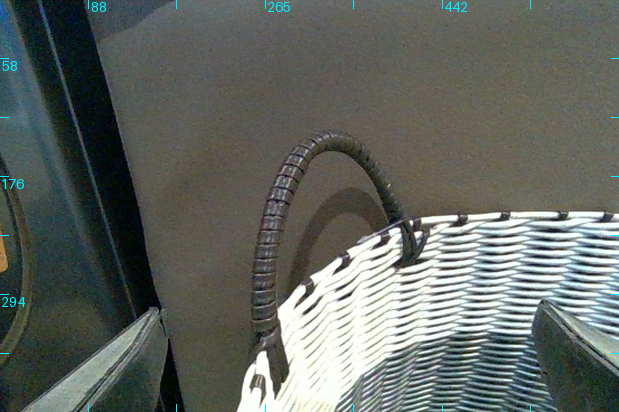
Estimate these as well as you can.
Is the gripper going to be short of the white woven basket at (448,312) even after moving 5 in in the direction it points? yes
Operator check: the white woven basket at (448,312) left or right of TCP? The white woven basket at (448,312)? right.
